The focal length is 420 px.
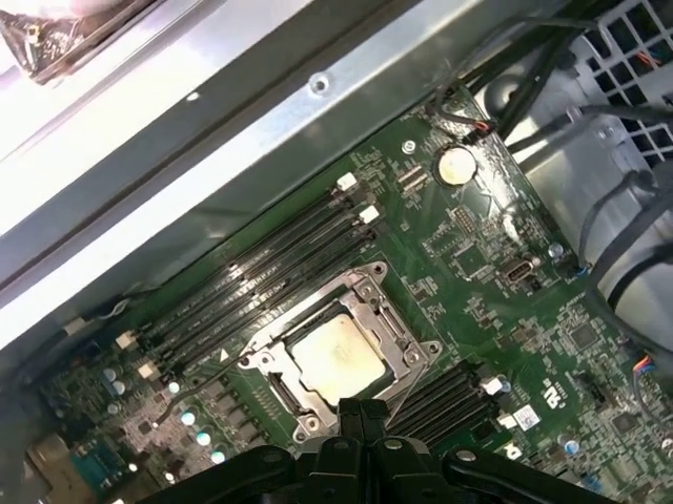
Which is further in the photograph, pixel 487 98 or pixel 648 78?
pixel 487 98

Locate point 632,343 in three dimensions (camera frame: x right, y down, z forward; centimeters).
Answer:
(17.5, 5.1, 24.2)

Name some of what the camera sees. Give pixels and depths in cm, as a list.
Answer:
- cpu (337,358): 23.8 cm

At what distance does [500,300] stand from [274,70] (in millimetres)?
202

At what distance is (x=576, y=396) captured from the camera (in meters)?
0.246

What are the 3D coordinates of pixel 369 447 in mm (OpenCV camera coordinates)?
(10, 53, 116)

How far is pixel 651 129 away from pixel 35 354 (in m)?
0.329

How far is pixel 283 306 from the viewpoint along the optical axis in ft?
0.796

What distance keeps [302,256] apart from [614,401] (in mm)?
205

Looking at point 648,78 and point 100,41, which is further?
point 100,41

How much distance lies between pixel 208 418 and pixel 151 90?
20.6 centimetres

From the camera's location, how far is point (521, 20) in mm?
197

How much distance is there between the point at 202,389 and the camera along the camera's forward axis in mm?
248

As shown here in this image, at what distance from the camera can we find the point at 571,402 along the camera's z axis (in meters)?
0.246

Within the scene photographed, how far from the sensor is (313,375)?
24.0 centimetres

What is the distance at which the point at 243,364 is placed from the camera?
0.811 ft

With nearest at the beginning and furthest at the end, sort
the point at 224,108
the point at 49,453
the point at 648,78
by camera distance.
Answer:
the point at 224,108
the point at 648,78
the point at 49,453

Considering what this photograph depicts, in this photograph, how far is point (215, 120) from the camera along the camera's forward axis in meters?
0.084
